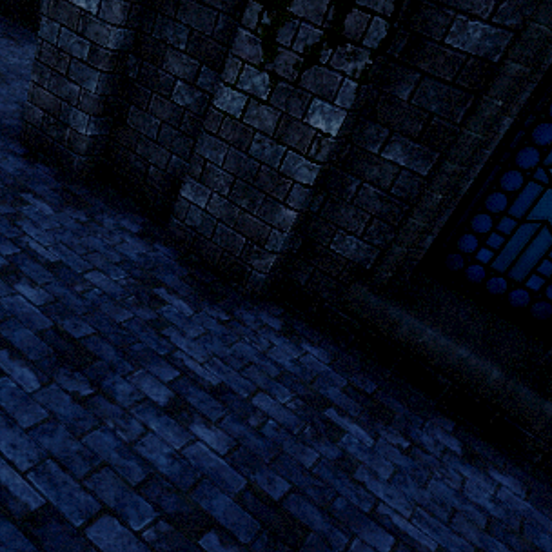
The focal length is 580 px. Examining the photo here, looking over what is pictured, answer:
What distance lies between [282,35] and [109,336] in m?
2.36

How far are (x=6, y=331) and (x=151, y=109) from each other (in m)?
2.70

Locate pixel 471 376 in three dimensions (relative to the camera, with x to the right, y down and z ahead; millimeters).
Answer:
(1248, 697, 4145)

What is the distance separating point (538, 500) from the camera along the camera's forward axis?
4.04 metres

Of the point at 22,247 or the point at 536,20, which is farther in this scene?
the point at 22,247

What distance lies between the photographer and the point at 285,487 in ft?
10.1

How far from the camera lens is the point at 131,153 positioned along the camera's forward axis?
5.33 m

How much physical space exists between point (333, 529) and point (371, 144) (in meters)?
2.67

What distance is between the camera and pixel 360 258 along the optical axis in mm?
4627

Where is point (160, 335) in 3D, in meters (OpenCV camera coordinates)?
(-0.78, 0.40, 3.78)

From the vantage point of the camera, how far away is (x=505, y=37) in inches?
157

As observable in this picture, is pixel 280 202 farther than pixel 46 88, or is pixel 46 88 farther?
pixel 46 88

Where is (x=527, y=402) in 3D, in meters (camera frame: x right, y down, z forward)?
(1.55, 0.83, 4.03)

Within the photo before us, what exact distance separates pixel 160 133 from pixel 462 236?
2586 millimetres

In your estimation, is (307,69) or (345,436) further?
(307,69)

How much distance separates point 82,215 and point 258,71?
5.85 ft

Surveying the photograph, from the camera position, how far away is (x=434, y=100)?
13.8 ft

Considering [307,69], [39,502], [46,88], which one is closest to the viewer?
[39,502]

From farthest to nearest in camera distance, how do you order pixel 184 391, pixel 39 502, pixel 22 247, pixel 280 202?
pixel 280 202, pixel 22 247, pixel 184 391, pixel 39 502

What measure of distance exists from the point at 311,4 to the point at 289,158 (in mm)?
961

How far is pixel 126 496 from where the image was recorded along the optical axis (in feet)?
8.31

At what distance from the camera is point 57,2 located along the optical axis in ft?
16.3

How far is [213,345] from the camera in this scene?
3.94m
